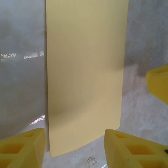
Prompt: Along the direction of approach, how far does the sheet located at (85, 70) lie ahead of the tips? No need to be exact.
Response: 2in.

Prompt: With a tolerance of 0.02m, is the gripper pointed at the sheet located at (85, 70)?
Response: No.

